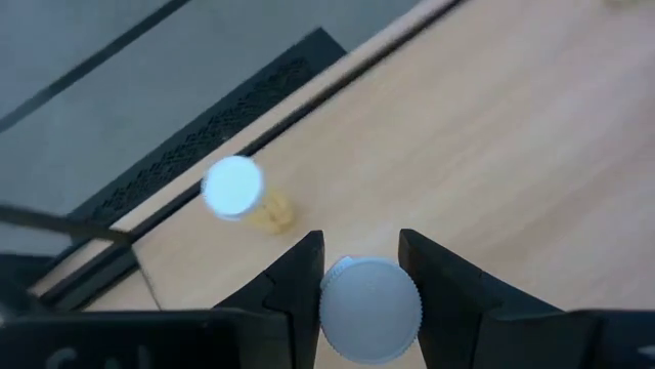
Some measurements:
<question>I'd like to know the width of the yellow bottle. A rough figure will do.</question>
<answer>0.02 metres</answer>
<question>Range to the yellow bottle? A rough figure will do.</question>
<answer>0.14 metres</answer>
